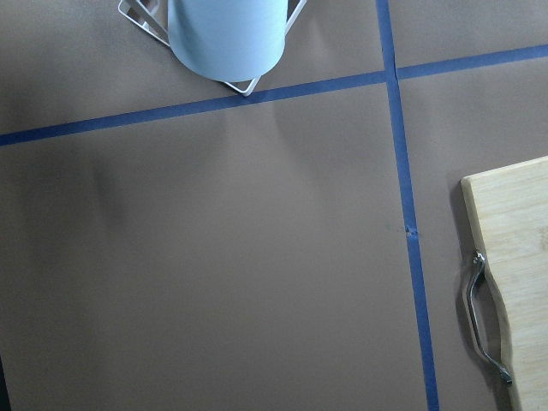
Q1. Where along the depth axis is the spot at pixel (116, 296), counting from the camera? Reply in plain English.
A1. Maybe 35.0 cm.

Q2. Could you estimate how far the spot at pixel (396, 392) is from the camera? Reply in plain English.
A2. About 34.1 cm.

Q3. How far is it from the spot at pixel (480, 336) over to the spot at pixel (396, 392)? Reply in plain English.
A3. Roughly 8.5 cm.

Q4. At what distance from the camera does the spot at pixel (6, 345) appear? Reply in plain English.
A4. 35.7 cm, roughly.

